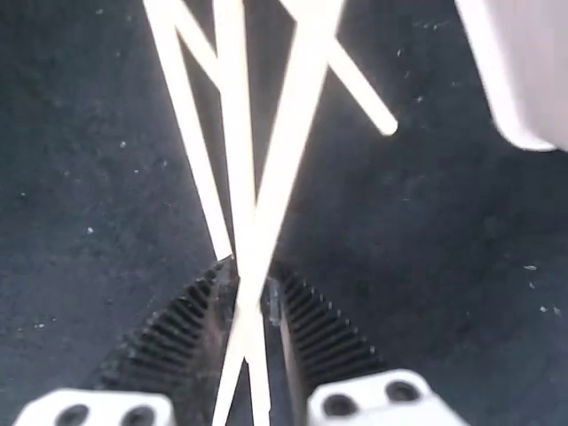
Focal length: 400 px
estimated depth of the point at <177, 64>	4.7 in
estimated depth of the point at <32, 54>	4.6 in
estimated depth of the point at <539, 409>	7.7 in
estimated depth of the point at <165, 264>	5.9 in
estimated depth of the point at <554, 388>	7.5 in
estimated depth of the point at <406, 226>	5.8 in
